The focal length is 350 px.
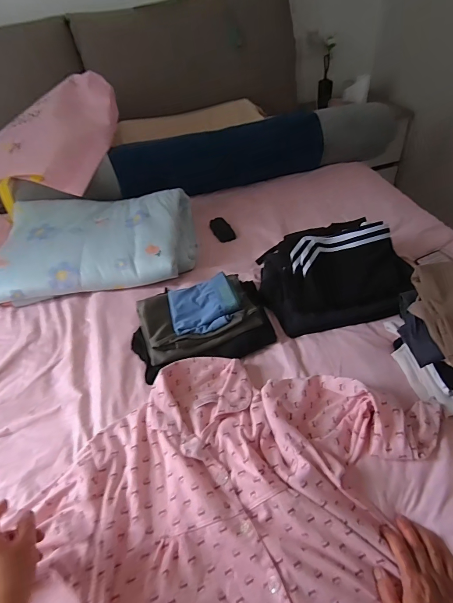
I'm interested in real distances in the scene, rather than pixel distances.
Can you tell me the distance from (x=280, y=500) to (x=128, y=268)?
0.639 m

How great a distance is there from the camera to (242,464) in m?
0.522

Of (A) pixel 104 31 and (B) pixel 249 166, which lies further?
(A) pixel 104 31

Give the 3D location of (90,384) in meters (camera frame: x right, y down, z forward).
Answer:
(-0.264, 0.166, 0.693)

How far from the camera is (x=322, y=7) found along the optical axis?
6.456 ft

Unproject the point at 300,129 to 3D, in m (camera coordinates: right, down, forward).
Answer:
(0.253, -0.575, 1.227)

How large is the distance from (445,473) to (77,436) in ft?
2.013

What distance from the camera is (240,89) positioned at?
67.64 inches

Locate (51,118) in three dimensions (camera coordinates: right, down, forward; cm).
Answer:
(-55.5, -57.6, 122.1)

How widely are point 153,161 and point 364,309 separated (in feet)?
2.885

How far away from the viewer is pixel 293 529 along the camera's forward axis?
0.458 metres

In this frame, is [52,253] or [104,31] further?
[104,31]

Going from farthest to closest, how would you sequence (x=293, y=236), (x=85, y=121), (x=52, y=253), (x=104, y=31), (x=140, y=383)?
1. (x=104, y=31)
2. (x=85, y=121)
3. (x=52, y=253)
4. (x=293, y=236)
5. (x=140, y=383)

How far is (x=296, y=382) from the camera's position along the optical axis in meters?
0.623

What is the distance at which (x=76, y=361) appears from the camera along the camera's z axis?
74.8 cm

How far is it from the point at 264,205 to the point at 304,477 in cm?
89.4

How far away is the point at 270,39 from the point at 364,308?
1.451 meters

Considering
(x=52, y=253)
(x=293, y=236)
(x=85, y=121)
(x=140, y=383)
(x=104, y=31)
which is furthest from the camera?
(x=104, y=31)

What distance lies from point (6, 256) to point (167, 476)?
770 mm

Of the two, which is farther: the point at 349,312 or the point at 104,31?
the point at 104,31

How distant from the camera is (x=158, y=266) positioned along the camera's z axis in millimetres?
875

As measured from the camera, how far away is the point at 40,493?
0.557 m

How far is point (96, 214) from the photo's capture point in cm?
105.1
